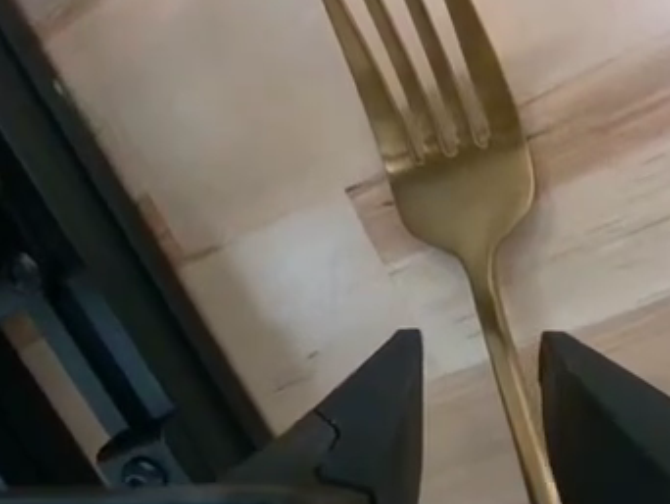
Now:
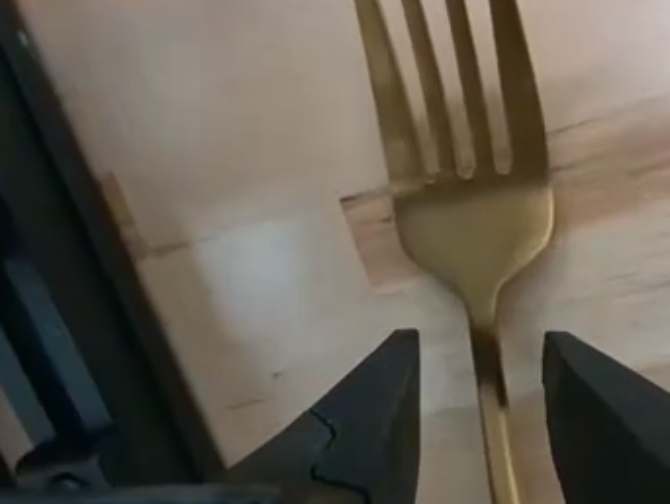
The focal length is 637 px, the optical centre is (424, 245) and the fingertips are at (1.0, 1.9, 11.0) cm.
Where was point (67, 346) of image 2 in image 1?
[129, 348]
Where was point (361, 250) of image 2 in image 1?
[369, 232]
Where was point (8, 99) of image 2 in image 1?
[52, 138]
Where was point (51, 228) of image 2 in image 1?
[102, 245]
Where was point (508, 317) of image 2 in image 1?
[505, 275]
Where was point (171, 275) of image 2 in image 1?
[208, 276]
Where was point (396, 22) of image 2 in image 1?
[367, 29]
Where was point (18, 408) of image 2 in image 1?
[95, 408]
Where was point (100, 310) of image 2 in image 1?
[152, 314]
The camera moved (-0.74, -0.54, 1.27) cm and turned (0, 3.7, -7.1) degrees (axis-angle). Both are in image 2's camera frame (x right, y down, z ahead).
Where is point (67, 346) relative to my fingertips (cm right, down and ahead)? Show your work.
Same point in image 1: (129, 348)
Lens distortion: small
Corrected for the turn = (129, 348) rotated by (0, -3.7, 7.1) degrees = (67, 310)
Disparity in y = 310 - 346 = -36 px
Pixels from centre = 310 - 245 = 65 px
Depth = (focal length · move down - pixels from centre · move ahead) / disparity = (637 · (-0.54) - 65 · 1.27) / (-36) = (-343.98 - 82.55) / (-36) = -426.53 / (-36) = 11.8 cm
Right of the camera = (x - centre x) · depth / focal length = (67 - 424) · 11.8 / 637 = -6.6 cm
Down from the camera = (y - centre y) · depth / focal length = (346 - 245) · 11.8 / 637 = 1.9 cm
From the fingertips = (right, down, depth) - fingertips = (-6.6, 1.9, 11.8) - (1.0, 1.9, 11.0) = (-7.6, 0.0, 0.8) cm
Between the fingers? no
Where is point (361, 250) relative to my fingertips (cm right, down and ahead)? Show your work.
Same point in image 1: (369, 232)
Lens distortion: small
Corrected for the turn = (369, 232) rotated by (0, -3.7, 7.1) degrees = (329, 223)
Disparity in x = 329 - 361 = -32 px
Pixels from centre = 329 - 424 = -95 px
Depth = (focal length · move right - pixels from centre · move ahead) / disparity = (637 · (-0.74) - (-95) · 1.27) / (-32) = (-471.38 - (-120.65)) / (-32) = -350.73 / (-32) = 11.0 cm
Right of the camera = (x - centre x) · depth / focal length = (361 - 424) · 11.0 / 637 = -1.1 cm
Down from the camera = (y - centre y) · depth / focal length = (250 - 245) · 11.0 / 637 = 0.1 cm
From the fingertips = (right, down, depth) - fingertips = (-1.1, 0.1, 11.0) - (1.0, 1.9, 11.0) = (-2.1, -1.8, 0.0) cm
Between the fingers? maybe
